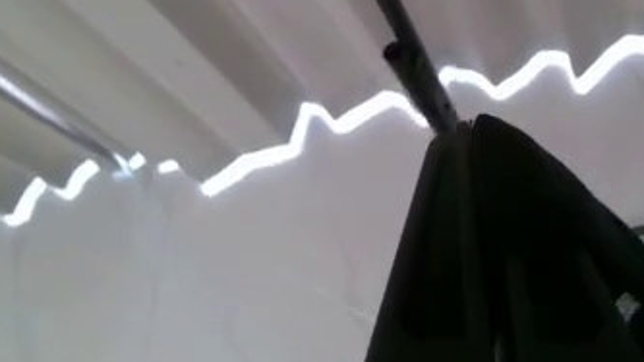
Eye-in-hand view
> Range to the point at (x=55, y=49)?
about 136.2cm
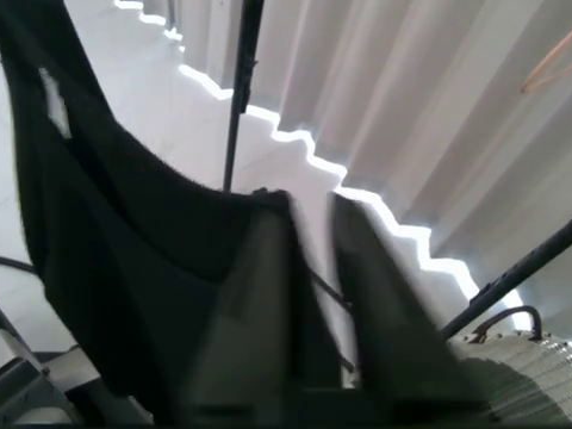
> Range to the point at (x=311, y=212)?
about 142.2cm
